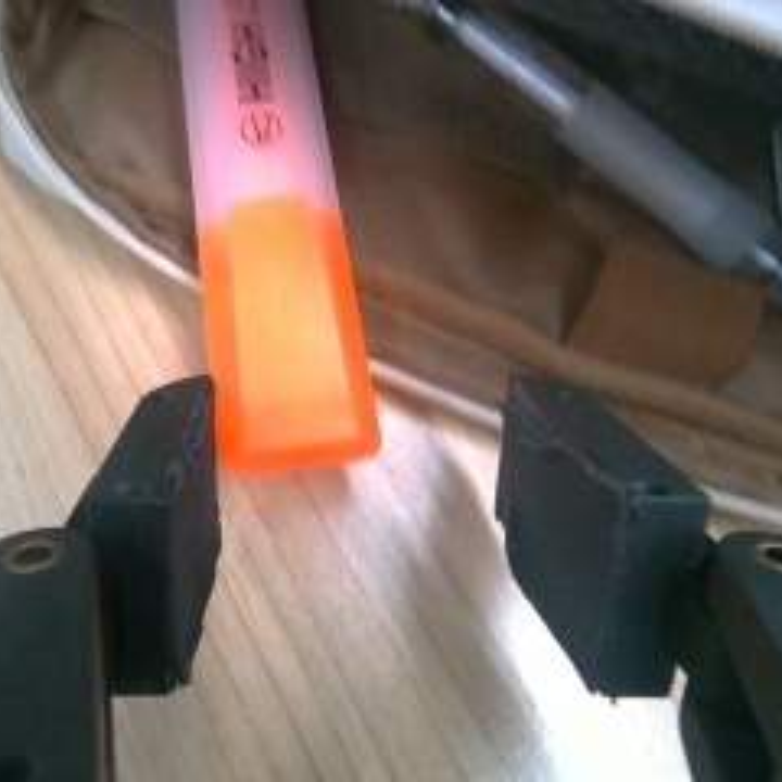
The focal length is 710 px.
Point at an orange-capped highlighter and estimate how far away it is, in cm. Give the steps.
Pixel: (281, 324)
Edges: (198, 240), (341, 223)
Size in pixels = sqrt((341 - 198)^2 + (240 - 223)^2) = 144 px
Actual size ≈ 2.0 cm
Distance = focal length * actual size / size in pixels = 710 * 2.0 / 144 = 9.9 cm
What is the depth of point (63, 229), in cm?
14.0
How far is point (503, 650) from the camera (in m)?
0.11
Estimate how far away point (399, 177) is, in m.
0.14
